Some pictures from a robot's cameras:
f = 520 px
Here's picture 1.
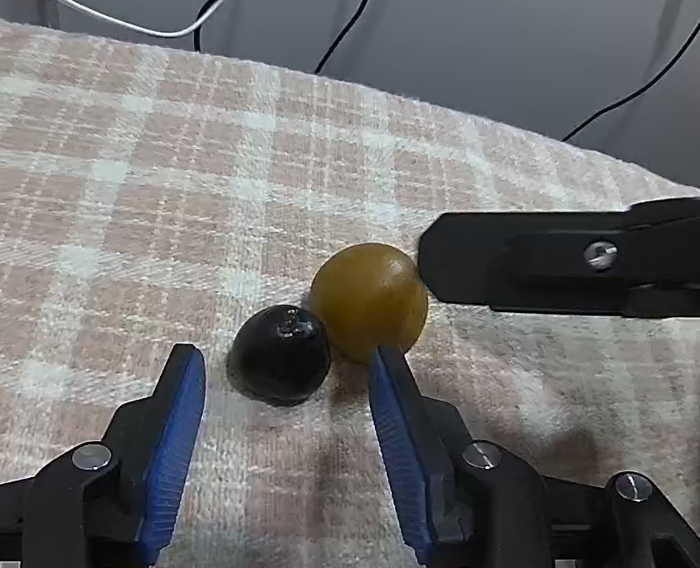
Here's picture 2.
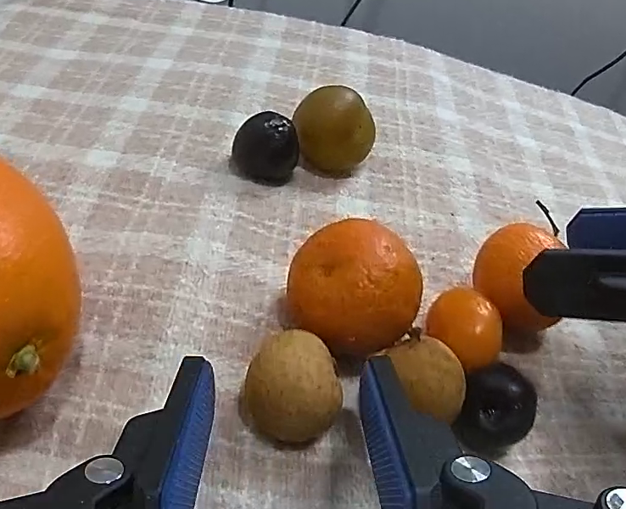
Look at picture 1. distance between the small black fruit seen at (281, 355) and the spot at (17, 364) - 6.9cm.
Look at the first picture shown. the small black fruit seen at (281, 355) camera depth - 12.5cm.
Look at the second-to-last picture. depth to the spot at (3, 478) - 9.6cm.
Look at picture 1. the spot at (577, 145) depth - 48.7cm.
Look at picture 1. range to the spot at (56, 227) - 13.8cm.
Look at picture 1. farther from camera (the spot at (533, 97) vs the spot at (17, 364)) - The spot at (533, 97).
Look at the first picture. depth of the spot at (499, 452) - 8.5cm.
